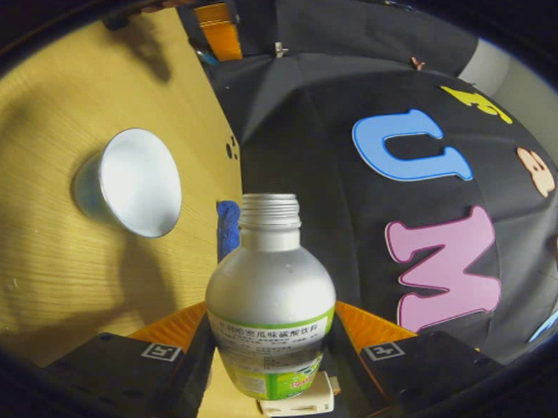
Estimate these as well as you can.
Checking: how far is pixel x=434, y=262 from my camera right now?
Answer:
~411 mm
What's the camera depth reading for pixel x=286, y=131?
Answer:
~604 mm
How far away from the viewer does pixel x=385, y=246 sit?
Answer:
~462 mm
